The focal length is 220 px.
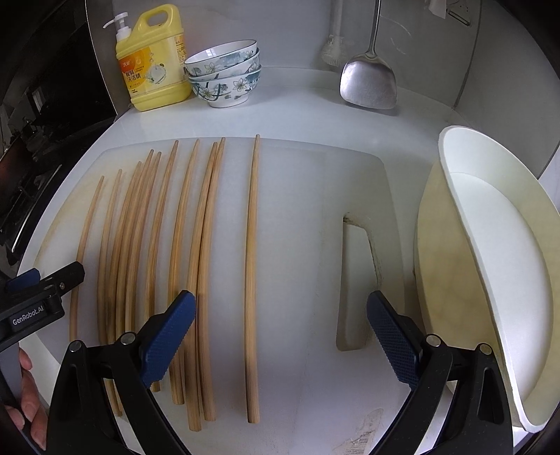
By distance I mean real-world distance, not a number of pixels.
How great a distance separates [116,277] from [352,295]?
173mm

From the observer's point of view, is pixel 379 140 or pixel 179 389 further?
pixel 379 140

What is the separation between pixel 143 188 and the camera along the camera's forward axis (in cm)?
17.6

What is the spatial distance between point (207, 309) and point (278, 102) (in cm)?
31.9

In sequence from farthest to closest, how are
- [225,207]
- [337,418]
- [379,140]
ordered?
[379,140]
[225,207]
[337,418]

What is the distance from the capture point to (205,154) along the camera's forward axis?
0.654 ft

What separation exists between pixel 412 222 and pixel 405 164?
0.092 m

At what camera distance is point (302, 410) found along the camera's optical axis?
9.2 centimetres

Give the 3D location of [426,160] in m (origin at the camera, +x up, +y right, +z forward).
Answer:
(0.105, 0.194, 0.225)

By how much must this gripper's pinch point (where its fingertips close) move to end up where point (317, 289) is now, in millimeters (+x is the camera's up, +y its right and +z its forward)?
(5, 22, 1)

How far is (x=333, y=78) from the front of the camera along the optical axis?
31.6 centimetres

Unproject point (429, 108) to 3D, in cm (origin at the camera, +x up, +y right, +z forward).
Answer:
(27.4, 31.3, 30.9)

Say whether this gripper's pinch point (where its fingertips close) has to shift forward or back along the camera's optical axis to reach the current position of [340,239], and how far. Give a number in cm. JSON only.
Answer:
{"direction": "forward", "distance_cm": 2.0}

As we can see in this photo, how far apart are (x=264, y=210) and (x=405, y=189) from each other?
14.7 cm

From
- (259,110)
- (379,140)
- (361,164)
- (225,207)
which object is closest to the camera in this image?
(225,207)

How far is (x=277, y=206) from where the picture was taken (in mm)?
163

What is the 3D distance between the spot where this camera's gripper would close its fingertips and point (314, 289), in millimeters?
20

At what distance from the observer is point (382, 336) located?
87mm

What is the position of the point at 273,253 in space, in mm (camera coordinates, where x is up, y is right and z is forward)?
(-9, -5, 143)

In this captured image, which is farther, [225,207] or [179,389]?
[225,207]

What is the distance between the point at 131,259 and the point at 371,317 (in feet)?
0.550

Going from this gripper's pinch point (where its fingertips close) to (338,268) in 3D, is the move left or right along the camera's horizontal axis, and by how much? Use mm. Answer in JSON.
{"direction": "right", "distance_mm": 37}

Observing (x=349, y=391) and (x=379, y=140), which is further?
(x=379, y=140)

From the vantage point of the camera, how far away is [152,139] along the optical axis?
0.253 metres

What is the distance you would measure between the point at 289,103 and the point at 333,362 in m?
0.345

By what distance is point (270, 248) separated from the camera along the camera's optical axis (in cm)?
14.5

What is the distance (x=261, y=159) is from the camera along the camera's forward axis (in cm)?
19.4
